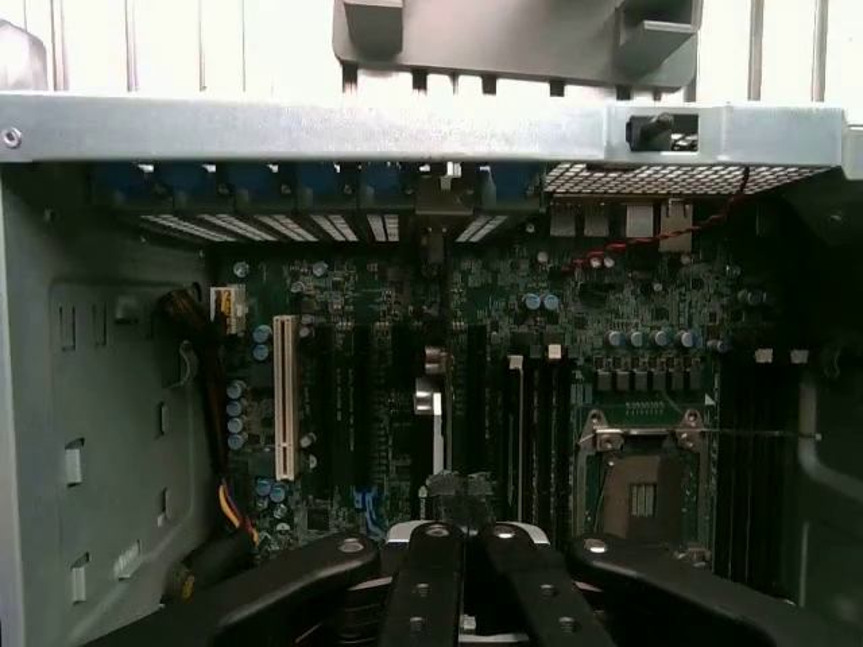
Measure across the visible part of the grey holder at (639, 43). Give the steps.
Real size ≈ 20.9 cm
Edge pixels: (333, 45), (696, 45)
Apparent size = 696 − 333 = 363 px
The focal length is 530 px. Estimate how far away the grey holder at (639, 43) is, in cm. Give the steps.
Depth = focal length × real size / apparent size = 530 × 20.9 / 363 = 30.5 cm
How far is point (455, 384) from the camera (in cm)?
29.1
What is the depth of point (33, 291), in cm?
14.7
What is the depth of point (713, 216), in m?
0.278
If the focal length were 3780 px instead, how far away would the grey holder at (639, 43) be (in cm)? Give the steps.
Depth = focal length × real size / apparent size = 3780 × 20.9 / 363 = 217.6 cm
